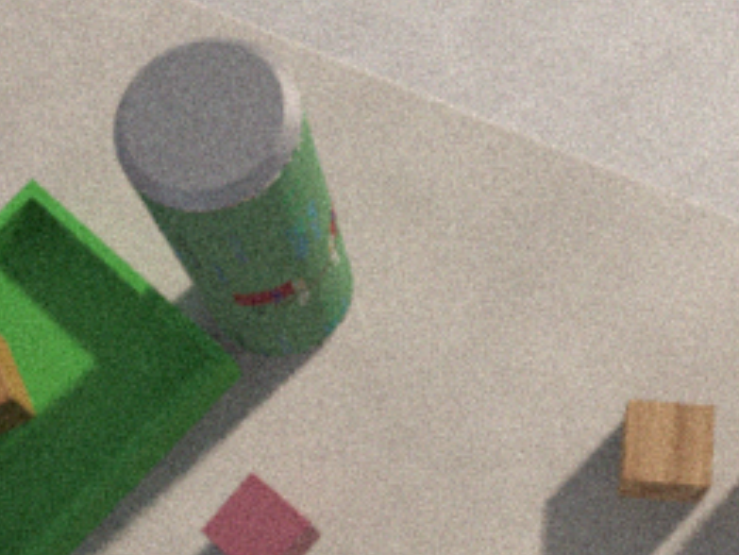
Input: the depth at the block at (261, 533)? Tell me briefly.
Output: 42 centimeters.
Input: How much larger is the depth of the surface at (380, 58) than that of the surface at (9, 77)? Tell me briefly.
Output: Just about 100 centimeters.
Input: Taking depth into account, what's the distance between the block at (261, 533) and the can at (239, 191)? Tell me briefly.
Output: ~13 centimeters
